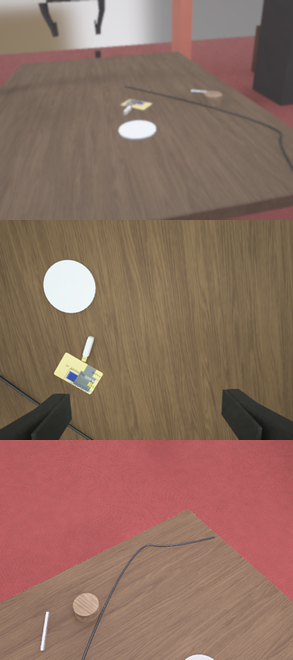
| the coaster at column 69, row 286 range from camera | 13 inches |
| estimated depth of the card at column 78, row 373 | 14 inches |
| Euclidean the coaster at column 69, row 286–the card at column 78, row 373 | 7 inches |
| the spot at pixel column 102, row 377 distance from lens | 14 inches |
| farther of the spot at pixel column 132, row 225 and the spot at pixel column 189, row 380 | the spot at pixel column 189, row 380 |
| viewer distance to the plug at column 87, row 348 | 13 inches |
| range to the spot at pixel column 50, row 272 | 12 inches |
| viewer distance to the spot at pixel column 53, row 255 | 12 inches |
